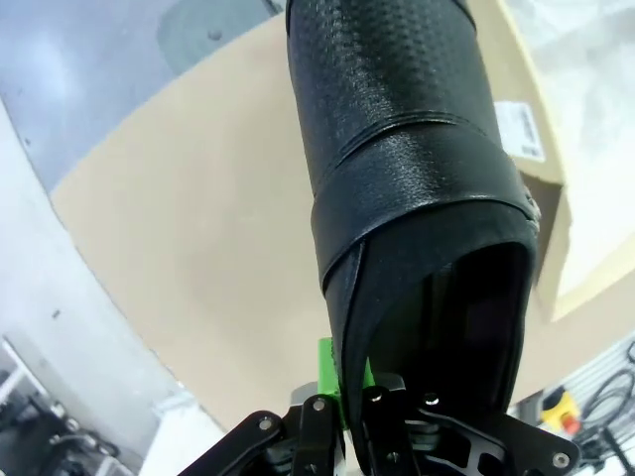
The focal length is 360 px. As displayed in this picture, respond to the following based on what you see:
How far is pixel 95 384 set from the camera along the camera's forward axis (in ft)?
5.431

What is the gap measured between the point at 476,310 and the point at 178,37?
0.873 meters

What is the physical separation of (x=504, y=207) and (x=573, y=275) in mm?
355

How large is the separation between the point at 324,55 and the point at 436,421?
113 millimetres

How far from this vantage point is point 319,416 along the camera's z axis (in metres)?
0.096

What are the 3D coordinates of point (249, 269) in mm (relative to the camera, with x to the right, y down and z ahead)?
(-76, 27, 382)

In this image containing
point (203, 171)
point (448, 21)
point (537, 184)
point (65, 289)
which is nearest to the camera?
point (448, 21)

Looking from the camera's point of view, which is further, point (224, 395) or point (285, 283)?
point (224, 395)

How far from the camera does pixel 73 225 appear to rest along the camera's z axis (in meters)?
0.363

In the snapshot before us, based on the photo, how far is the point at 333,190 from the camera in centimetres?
9.4

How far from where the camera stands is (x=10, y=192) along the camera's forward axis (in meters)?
1.255

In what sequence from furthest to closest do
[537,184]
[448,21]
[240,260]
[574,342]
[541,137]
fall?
[574,342]
[240,260]
[537,184]
[541,137]
[448,21]

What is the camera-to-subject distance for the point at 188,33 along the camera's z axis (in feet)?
2.312

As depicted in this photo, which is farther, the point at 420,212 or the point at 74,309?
the point at 74,309

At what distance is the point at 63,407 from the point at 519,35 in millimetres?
2690

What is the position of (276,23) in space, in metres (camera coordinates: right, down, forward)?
(-0.040, -0.205, 0.291)

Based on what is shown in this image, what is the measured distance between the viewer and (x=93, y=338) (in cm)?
153.6

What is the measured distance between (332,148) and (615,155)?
0.965 ft

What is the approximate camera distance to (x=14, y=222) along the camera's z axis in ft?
4.296

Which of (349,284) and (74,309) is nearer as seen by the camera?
(349,284)

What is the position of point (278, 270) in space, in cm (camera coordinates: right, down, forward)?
(-4.4, 2.8, 38.3)

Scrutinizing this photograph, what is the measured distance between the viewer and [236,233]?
36.7 centimetres

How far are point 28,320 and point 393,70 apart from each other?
2235 mm
